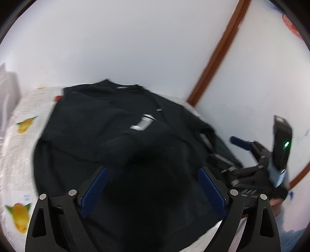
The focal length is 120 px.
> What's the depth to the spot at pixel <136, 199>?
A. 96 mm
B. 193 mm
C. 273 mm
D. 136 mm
B. 193 mm
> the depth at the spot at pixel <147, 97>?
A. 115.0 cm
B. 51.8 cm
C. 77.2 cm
B. 51.8 cm
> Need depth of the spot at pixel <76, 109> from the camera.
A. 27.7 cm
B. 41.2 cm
A. 27.7 cm
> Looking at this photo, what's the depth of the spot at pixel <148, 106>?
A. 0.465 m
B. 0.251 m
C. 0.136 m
A. 0.465 m
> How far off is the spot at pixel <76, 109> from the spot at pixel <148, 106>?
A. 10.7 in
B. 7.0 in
A. 10.7 in
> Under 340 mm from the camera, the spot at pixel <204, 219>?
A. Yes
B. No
A. Yes
